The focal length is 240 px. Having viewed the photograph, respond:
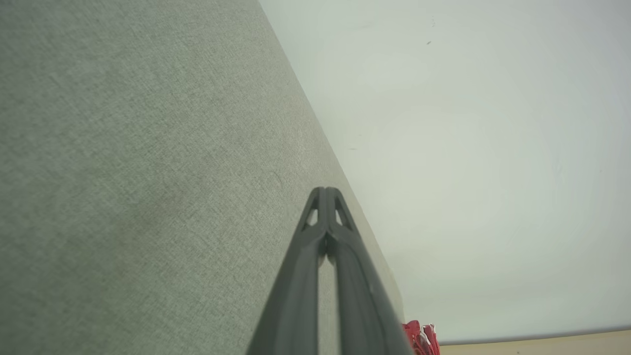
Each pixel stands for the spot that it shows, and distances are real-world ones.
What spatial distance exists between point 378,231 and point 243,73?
0.731m

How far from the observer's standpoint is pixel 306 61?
1.804 ft

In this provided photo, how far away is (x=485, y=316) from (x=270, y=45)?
133.3cm

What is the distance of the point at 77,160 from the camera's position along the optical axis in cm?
10.7

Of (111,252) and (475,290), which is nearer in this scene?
(111,252)

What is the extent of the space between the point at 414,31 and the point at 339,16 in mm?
155

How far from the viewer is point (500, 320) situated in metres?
1.025

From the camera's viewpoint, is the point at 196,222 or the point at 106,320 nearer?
the point at 106,320

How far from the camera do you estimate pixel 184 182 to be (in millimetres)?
151

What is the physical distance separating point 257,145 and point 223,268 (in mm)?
109

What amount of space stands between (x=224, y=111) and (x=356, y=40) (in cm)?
42.2

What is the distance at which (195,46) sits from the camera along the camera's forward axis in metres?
0.187

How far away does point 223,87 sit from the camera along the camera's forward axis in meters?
0.203

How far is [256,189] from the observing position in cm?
20.6

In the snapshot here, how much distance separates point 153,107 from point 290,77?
24.4cm

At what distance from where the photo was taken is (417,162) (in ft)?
2.167

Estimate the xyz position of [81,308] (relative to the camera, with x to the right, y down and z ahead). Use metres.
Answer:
(-0.103, 0.061, 0.098)

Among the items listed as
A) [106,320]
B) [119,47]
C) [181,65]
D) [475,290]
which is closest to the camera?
[106,320]

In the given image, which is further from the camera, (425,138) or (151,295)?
(425,138)

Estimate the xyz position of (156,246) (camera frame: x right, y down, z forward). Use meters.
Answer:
(-0.088, 0.043, 0.129)

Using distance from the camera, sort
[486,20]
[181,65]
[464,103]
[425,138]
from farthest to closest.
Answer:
[425,138]
[464,103]
[486,20]
[181,65]

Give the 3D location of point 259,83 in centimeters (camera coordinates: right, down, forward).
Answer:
(-6.1, -9.1, 25.6)

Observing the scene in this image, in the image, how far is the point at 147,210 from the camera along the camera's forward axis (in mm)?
130
